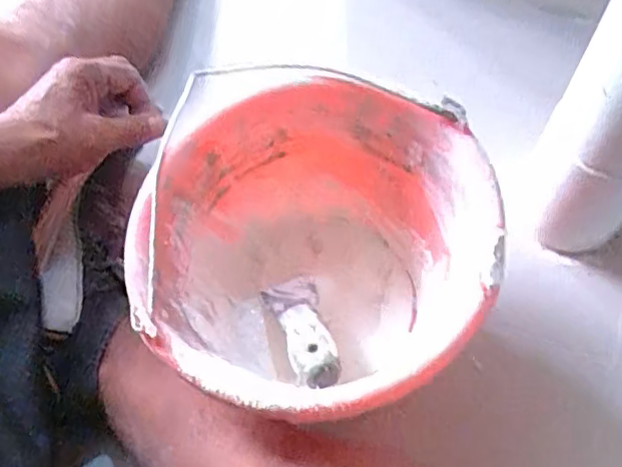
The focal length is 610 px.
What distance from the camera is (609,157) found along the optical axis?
17.13 inches

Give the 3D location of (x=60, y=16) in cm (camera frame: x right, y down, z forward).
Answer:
(-24.8, -21.5, 60.5)

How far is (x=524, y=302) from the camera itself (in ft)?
1.721

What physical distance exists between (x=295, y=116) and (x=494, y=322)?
0.236 metres

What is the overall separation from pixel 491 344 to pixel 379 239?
13.6cm

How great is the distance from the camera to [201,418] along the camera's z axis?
1.399 ft

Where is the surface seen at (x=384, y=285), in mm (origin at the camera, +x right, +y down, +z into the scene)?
(67, 47, 557)

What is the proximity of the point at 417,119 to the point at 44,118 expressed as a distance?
10.71 inches

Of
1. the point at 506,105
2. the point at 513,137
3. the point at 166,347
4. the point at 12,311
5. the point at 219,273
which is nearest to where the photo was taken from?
the point at 166,347

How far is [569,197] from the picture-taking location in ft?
1.601

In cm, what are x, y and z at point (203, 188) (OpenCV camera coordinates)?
(-8.3, -3.5, 47.5)

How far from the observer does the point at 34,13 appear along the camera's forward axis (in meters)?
0.604

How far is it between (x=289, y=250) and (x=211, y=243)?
0.298 ft

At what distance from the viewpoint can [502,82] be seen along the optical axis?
58.8cm

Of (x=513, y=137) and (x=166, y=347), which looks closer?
(x=166, y=347)

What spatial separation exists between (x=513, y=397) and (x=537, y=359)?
0.132 ft

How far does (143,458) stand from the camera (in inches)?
17.83

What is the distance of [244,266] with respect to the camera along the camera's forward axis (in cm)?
53.0

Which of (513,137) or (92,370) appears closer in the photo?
(92,370)

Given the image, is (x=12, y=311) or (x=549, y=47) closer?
(x=12, y=311)

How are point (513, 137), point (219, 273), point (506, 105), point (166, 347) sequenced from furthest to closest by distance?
1. point (513, 137)
2. point (506, 105)
3. point (219, 273)
4. point (166, 347)

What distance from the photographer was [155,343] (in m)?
0.374

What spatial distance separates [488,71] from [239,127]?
24.1 centimetres
